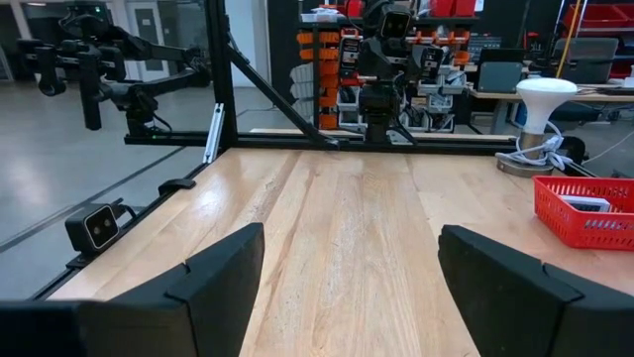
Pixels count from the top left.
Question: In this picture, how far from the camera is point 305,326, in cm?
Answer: Approximately 25.0 cm.

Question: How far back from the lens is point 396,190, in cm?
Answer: Approximately 43.7 cm.

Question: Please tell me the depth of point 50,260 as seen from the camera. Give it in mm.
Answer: Approximately 1364 mm.

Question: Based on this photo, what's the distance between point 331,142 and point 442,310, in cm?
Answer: Approximately 37.1 cm.

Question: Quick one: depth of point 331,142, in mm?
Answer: Approximately 580 mm.

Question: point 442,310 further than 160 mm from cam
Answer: Yes.

